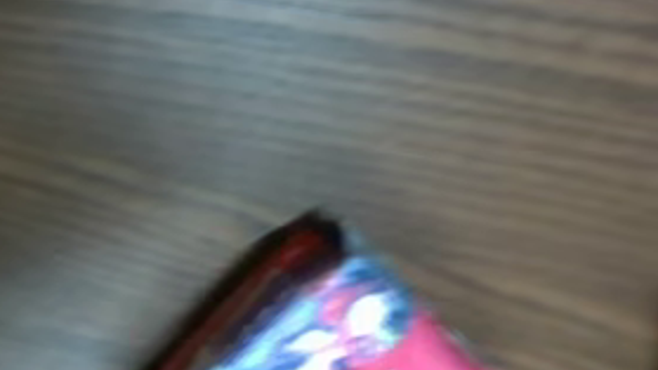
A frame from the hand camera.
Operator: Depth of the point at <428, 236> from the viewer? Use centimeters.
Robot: Around 33.7 centimeters.
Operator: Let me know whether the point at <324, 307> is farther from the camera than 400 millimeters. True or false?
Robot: False.
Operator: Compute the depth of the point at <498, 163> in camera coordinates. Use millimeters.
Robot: 339 millimeters.
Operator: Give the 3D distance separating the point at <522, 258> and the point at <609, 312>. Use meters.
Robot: Looks like 0.056 meters.
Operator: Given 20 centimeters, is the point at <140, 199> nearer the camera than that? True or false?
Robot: False.
